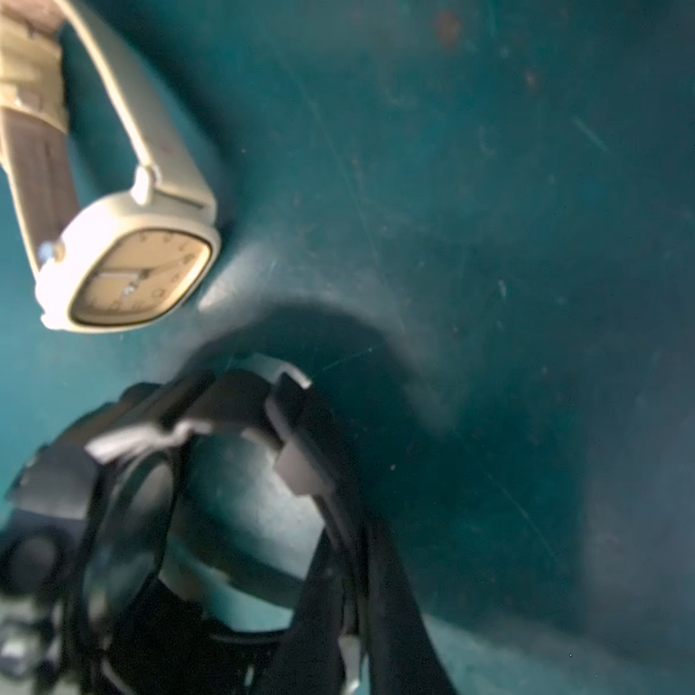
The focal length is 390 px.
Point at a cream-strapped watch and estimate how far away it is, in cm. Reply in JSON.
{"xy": [119, 259], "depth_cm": 8.0}
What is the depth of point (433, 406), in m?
0.093
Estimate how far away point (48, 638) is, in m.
0.068
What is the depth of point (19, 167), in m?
0.089
